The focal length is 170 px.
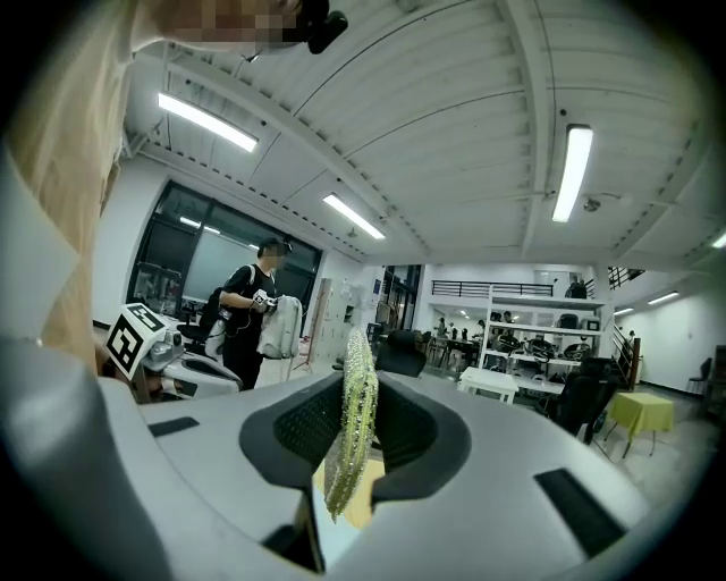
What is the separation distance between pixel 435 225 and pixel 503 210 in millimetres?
1169

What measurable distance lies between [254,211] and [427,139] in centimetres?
345.4

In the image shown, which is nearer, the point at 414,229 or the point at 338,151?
the point at 338,151

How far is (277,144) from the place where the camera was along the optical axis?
1.719 metres

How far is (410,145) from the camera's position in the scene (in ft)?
4.909

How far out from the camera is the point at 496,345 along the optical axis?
2192mm

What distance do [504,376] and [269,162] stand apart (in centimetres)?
447.2

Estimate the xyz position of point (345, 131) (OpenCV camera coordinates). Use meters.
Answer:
(-0.154, -1.709, 1.469)

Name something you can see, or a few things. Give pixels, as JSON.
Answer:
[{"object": "bitter melon", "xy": [349, 437]}]

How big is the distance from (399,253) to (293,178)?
3071mm

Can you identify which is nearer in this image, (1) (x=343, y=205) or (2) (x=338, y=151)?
(2) (x=338, y=151)

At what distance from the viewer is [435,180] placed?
1.891m

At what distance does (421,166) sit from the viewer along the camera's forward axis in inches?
68.24

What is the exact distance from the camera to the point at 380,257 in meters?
4.811

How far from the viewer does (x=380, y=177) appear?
207.7 centimetres

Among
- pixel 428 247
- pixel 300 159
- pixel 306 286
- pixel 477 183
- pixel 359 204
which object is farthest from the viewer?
pixel 306 286

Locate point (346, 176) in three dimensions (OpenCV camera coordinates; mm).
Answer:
(-166, -1425, 1945)

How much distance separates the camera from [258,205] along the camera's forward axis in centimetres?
305.3
